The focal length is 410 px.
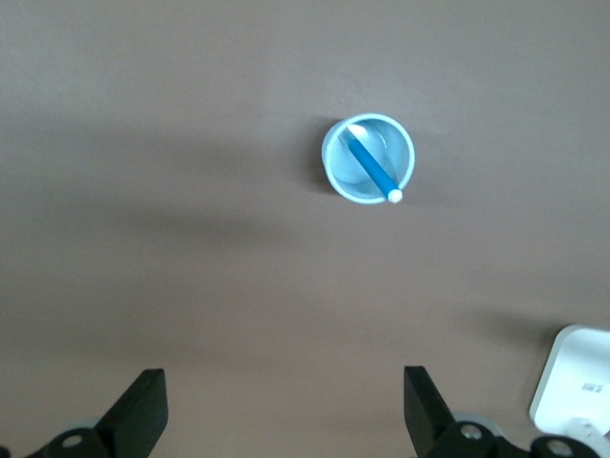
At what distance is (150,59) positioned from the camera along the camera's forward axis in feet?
1.522

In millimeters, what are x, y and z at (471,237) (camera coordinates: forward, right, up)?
(519, 216, -11)

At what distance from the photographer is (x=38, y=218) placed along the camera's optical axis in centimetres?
50.8

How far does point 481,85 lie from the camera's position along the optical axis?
0.472 metres

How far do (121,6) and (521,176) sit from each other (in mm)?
514

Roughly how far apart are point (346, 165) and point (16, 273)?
1.471ft

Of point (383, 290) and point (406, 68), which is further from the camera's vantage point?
point (383, 290)

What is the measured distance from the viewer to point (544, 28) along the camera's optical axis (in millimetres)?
457

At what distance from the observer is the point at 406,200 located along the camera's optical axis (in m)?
0.506

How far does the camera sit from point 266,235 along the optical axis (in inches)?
20.31

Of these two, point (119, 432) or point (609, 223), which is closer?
point (119, 432)

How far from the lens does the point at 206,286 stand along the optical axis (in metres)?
0.532

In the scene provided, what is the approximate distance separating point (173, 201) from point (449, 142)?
348mm

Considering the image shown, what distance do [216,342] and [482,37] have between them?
19.97 inches

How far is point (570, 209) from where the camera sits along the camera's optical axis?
51.0cm

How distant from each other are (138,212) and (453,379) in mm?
486

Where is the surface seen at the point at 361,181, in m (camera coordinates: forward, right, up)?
(0.493, 0.069, 0.059)

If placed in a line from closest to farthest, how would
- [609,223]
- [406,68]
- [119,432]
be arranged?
[119,432] → [406,68] → [609,223]

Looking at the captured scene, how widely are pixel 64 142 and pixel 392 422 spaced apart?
57.8cm

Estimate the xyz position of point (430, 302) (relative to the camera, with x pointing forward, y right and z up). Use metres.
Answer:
(0.540, 0.169, -0.098)

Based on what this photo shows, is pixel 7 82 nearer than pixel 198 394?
Yes

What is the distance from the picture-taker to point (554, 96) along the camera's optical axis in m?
0.476

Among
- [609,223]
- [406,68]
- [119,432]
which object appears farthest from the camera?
[609,223]
